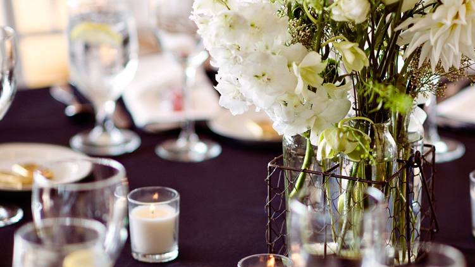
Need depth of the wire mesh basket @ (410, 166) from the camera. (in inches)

The wire mesh basket @ (410, 166) sits about 46.6 inches away.

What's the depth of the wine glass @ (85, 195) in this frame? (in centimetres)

I'd estimate 104.8 centimetres.

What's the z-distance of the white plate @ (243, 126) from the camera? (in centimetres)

Approximately 165.4 centimetres.

